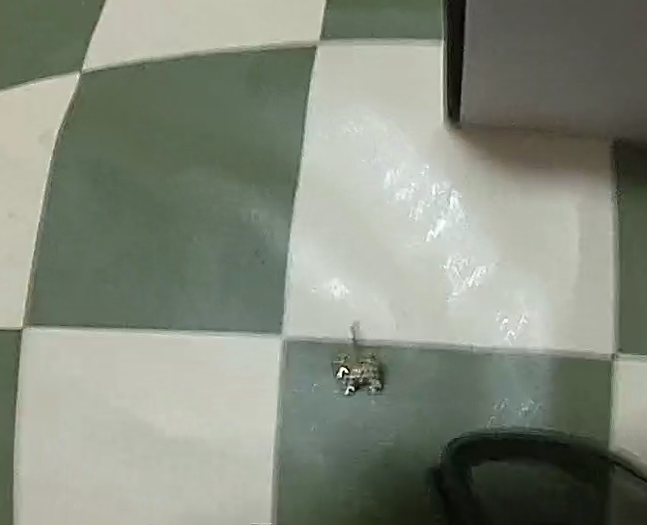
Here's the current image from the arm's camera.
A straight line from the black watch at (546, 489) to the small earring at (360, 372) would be 1.9 inches long.
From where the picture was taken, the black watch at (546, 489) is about 4.6 inches away.
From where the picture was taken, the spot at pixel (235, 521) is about 5.0 inches away.
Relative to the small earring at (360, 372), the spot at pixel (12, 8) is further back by 2.5 inches.
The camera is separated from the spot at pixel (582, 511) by 4.5 inches.
